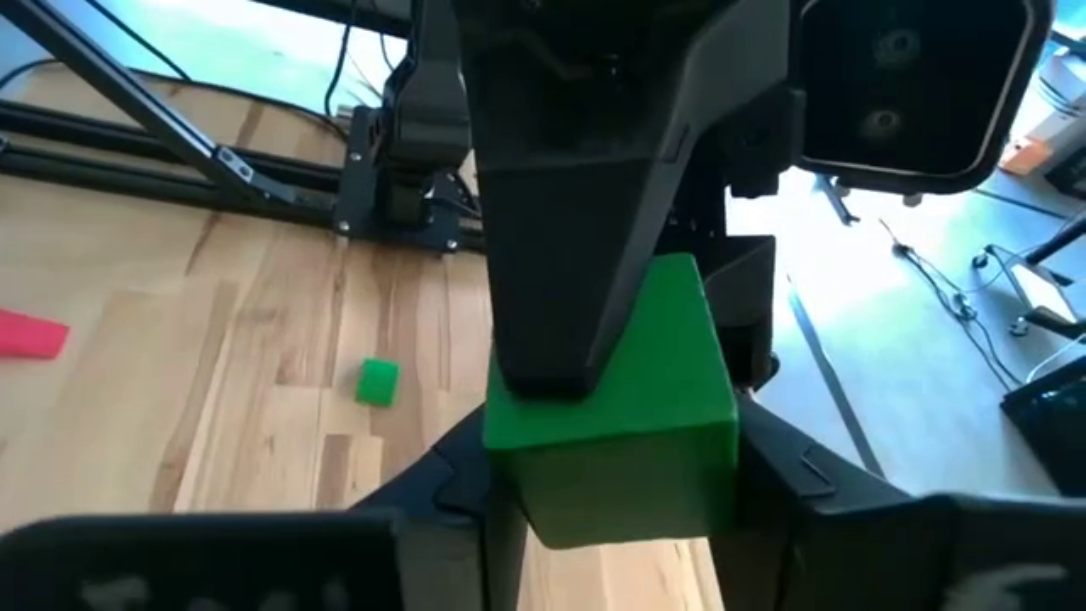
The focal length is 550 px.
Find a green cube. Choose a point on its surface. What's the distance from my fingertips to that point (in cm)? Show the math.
Where the fingertips would meet: pixel (606, 401), depth ≈ 10.9 cm
Green cube: pixel (616, 459), depth ≈ 6.8 cm
Ahead = object depth - fingertip depth = 6.8 - 10.9 = -4.1 cm
Right of the fingertips ≈ -0.3 cm
Down from the fingertips ≈ 0.0 cm
Straight-line distance = √(ahead² + right² + down²) = √((-4.1)² + (-0.3)² + 0.0²) = 4.1 cm
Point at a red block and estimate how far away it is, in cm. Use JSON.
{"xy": [31, 336], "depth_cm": 39.1}
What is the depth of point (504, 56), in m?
0.092
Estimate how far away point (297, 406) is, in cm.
44.0
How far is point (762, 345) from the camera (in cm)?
16.6
